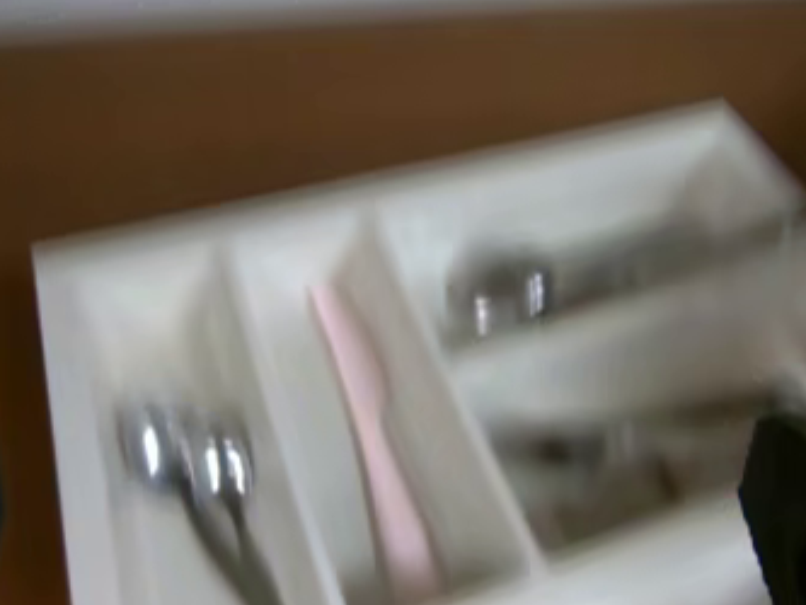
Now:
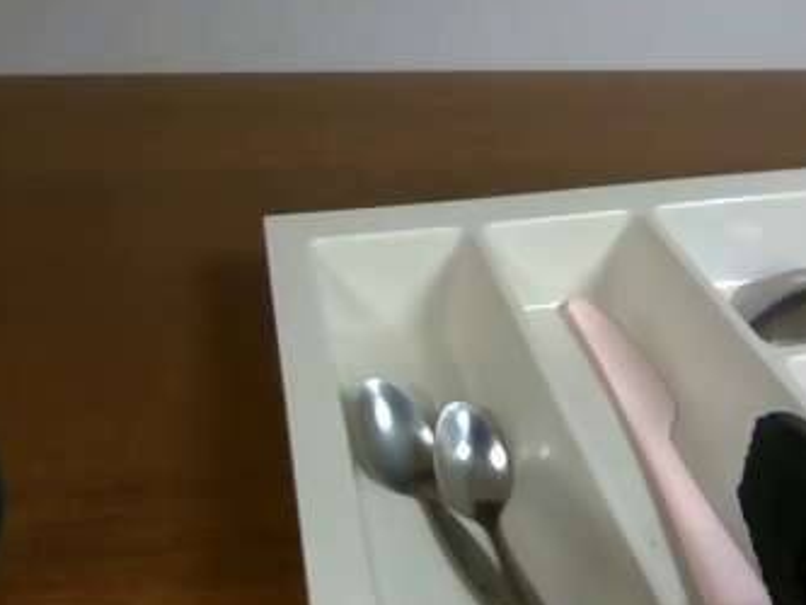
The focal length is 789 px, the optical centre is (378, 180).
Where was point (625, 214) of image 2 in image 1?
[355, 212]
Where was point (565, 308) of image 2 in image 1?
[311, 296]
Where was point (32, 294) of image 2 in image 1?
out of view
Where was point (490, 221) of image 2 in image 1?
[237, 230]
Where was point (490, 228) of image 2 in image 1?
[237, 238]
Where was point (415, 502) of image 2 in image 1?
[177, 501]
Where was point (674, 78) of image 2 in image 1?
[440, 12]
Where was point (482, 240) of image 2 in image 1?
[229, 254]
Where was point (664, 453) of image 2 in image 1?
[373, 428]
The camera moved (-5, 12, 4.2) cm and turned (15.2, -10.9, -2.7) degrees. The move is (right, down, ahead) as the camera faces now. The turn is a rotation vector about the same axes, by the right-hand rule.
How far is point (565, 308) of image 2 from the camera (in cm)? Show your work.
In image 1: (311, 296)
Lens distortion: small
With the camera's turn undone = (311, 296) rotated by (-15.2, 10.9, 2.7) degrees = (452, 525)
Parallax in y = 525 − 308 = 217 px
Pixels from centre = 525 − 180 = 345 px
Depth = (focal length × move down − pixels from centre × move ahead) / parallax = (789 × 12 − 345 × 4.2) / 217 = (9468 − 1449) / 217 = 8019 / 217 = 37.0 cm
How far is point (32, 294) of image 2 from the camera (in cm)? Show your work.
In image 1: out of view, so can't triangulate
Depth ≈ 38.0 cm
